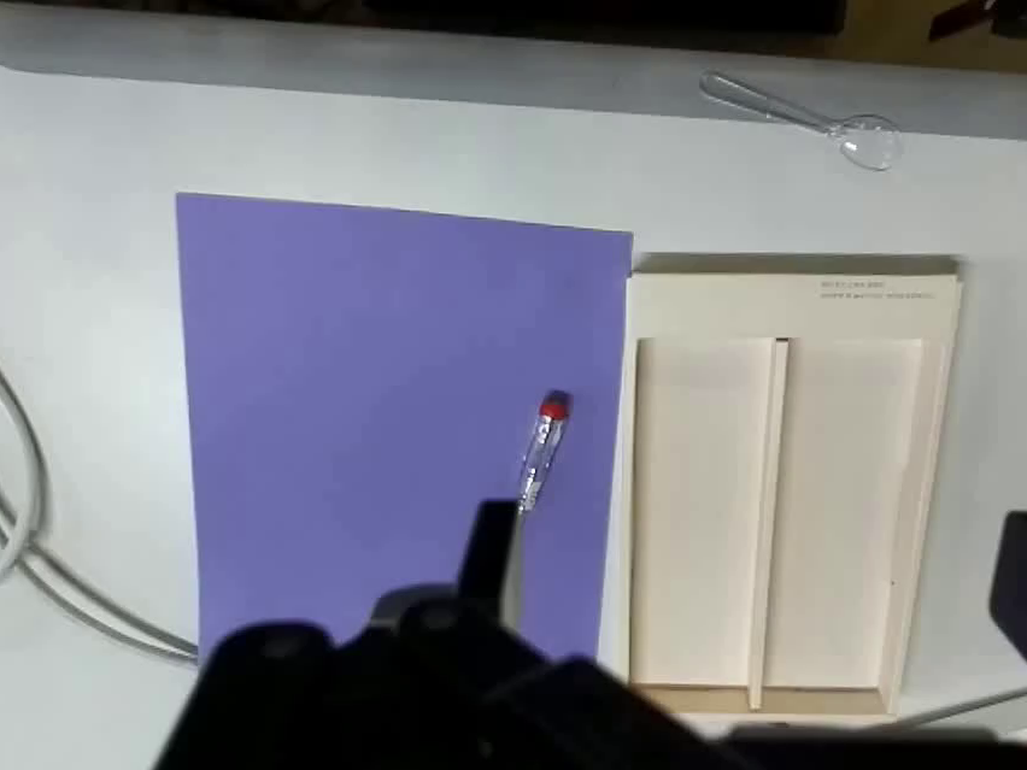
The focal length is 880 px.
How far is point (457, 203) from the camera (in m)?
0.501
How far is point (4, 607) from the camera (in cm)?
57.2
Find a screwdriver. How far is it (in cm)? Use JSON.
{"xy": [543, 462], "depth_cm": 54.1}
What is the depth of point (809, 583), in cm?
56.8
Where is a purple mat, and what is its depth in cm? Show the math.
Pixel: (364, 360)
Opposite edges: (190, 424), (613, 449)
Apparent span = sqrt((613 - 190)^2 + (449 - 424)^2) = 424 px
Actual span ≈ 25.7 cm
Depth = focal length * actual span / apparent span = 880 * 25.7 / 424 = 53.3 cm
